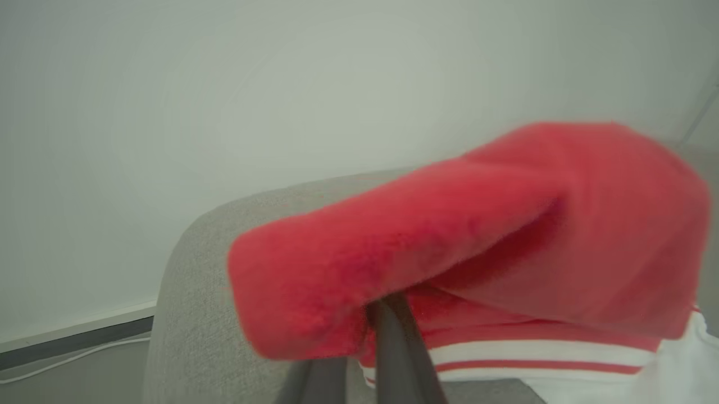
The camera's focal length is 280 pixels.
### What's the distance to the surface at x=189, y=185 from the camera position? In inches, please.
17.4

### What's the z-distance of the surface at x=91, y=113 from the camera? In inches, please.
13.4

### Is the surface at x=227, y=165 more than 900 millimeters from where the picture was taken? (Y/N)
N

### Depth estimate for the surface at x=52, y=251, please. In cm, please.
41.7

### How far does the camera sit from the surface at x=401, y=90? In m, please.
0.478

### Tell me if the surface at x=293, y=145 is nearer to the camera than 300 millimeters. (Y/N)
N

